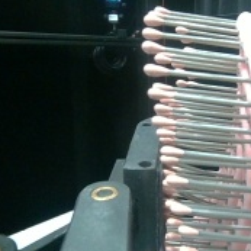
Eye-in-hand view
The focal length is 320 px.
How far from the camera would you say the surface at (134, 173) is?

8.2 cm

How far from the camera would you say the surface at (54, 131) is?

130.1 cm

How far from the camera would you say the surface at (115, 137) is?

147.1 cm

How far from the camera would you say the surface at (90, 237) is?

6.4 cm

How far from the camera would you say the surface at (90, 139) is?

140.5 cm

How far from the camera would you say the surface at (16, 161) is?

123.0 cm

